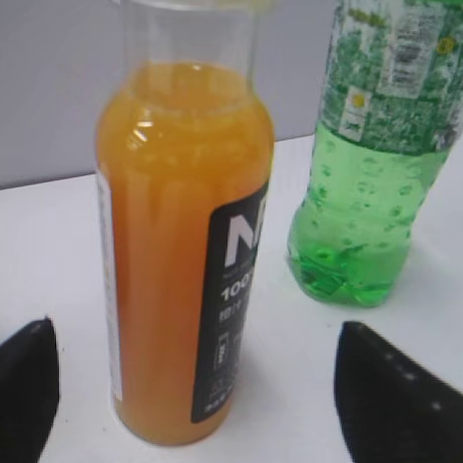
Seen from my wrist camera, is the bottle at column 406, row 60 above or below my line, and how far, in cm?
up: 6.6 cm

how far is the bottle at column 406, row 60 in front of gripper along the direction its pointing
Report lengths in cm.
9.4 cm

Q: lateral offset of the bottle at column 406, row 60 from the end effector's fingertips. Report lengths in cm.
right: 7.9 cm

